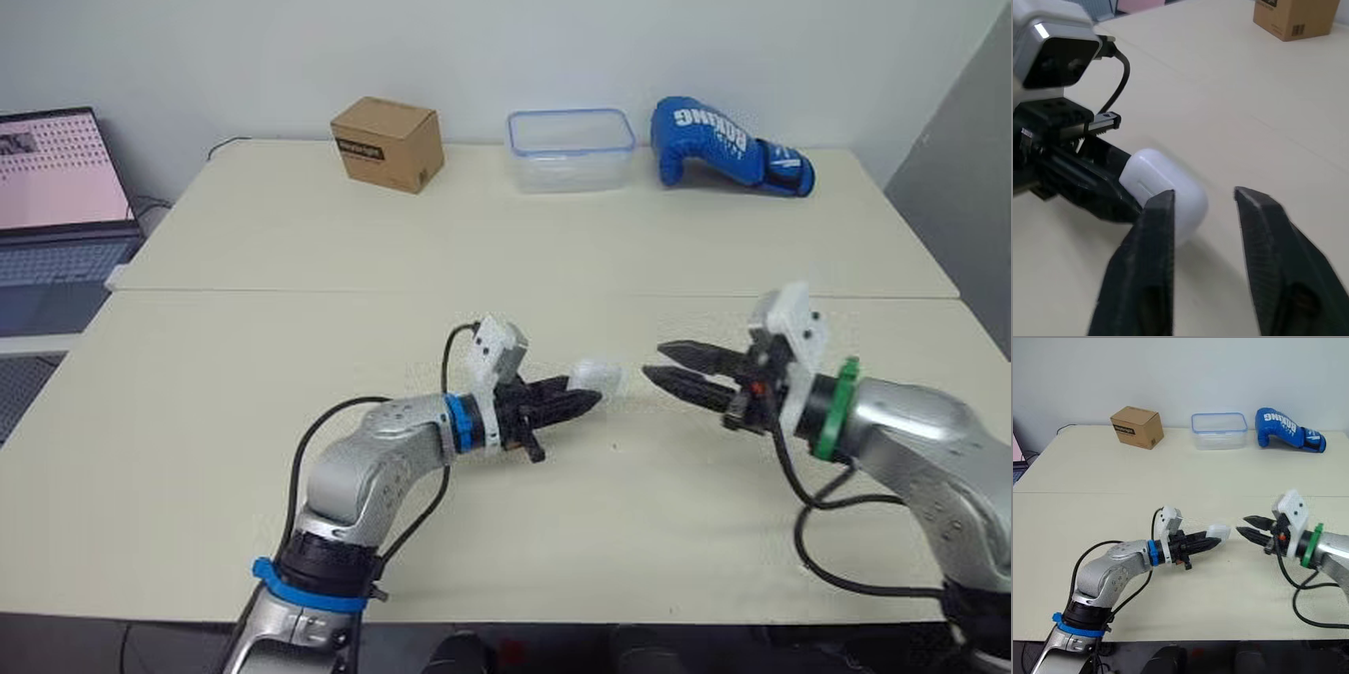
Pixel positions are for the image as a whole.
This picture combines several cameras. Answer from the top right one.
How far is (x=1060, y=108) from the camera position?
0.575 ft

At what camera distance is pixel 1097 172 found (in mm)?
150

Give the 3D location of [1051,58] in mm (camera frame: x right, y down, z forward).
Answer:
(-70, -59, 152)

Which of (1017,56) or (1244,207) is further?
(1017,56)

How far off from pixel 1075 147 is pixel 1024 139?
0.099ft

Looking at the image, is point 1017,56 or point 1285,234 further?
point 1017,56

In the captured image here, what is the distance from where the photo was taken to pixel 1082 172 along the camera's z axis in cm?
15.3

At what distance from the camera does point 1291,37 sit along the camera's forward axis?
554mm

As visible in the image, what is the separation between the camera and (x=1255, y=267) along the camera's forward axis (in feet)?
0.248

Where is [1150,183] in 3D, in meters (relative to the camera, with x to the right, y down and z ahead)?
(-0.015, 0.007, 0.137)

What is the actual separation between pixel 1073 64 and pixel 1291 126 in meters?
0.275

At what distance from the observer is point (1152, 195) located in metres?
0.136

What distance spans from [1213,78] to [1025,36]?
0.354 m

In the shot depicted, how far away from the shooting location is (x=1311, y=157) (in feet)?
1.014

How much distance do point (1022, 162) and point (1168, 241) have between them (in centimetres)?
13.7

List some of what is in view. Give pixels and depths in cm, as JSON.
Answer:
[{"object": "case", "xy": [1186, 196], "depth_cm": 12.9}]

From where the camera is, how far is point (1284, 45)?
545 millimetres

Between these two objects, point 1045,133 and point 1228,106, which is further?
point 1228,106
